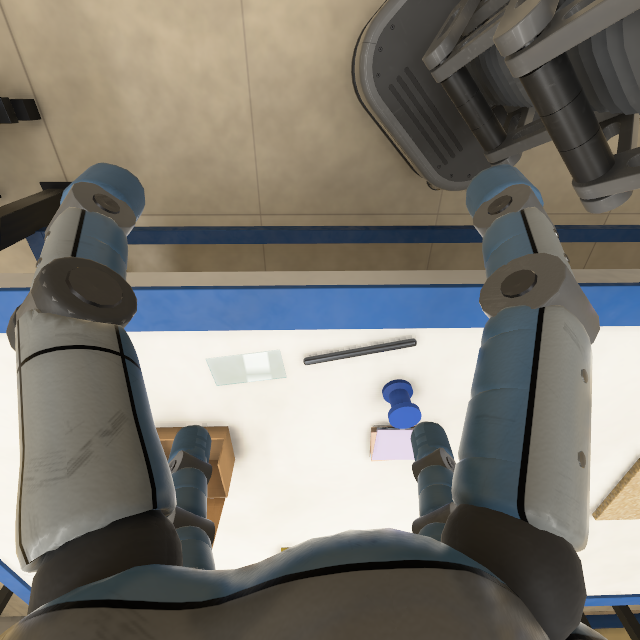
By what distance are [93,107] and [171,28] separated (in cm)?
31.4

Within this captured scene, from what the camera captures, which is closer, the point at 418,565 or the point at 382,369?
the point at 418,565

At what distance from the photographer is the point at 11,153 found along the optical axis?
1.042 meters

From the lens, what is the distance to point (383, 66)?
0.753 metres

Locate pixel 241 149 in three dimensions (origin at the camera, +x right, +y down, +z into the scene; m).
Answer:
(-0.240, -0.520, 1.054)

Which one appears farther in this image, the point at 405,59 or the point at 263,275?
the point at 405,59

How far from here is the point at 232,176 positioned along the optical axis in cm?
109.5

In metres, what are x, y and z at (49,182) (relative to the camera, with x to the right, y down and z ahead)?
(-0.851, -0.432, 1.086)

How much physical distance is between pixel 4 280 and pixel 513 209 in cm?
64.2

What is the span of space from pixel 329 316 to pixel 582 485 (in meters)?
0.458

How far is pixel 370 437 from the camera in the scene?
0.668 m

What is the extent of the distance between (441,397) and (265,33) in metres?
1.001

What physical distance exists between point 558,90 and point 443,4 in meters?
0.511

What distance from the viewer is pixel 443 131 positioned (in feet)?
2.710

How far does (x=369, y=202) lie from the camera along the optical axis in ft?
3.779

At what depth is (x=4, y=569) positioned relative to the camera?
2.991 ft

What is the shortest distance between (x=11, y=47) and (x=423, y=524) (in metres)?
1.397

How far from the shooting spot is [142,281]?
19.28 inches

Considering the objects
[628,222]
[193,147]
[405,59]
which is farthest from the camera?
[628,222]

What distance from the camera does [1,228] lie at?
85.0 cm

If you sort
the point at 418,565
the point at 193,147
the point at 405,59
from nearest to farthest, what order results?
the point at 418,565
the point at 405,59
the point at 193,147

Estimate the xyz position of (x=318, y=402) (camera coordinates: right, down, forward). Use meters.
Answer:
(-0.003, 0.146, 0.611)

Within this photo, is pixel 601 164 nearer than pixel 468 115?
Yes
